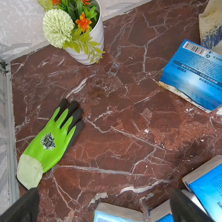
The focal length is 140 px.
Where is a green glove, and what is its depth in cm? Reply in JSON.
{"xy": [53, 139], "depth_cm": 37.1}
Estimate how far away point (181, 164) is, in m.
0.317
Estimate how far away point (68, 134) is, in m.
0.364
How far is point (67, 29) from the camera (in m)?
0.279
